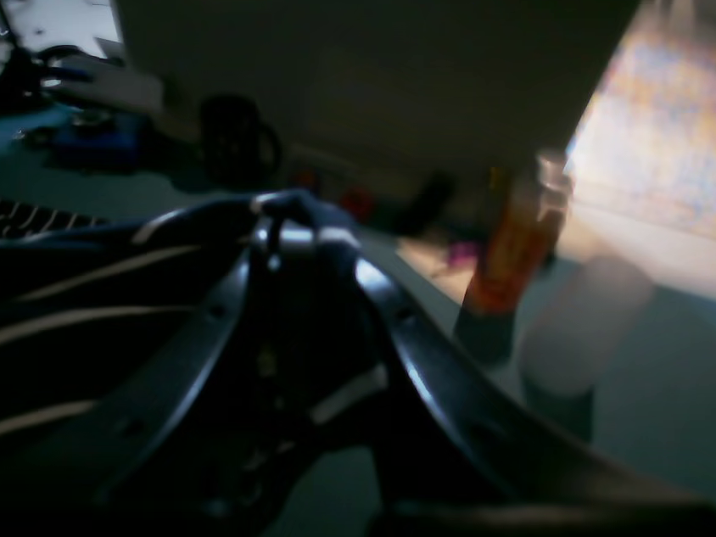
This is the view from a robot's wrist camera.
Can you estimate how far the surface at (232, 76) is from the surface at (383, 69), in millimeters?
Straight-line distance, the surface at (383, 69) to the surface at (232, 76): 238 millimeters.

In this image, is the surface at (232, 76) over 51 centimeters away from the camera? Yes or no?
yes

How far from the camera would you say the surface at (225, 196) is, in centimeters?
The camera is separated from the surface at (225, 196) by 62.8 centimeters.

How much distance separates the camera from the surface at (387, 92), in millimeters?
The camera sees the surface at (387, 92) at a depth of 673 millimeters.

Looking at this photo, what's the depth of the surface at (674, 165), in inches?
The camera is separated from the surface at (674, 165) by 34.5 inches.

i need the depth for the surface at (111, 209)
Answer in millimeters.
Relative to the camera, the surface at (111, 209) sits at a depth of 572 millimeters.

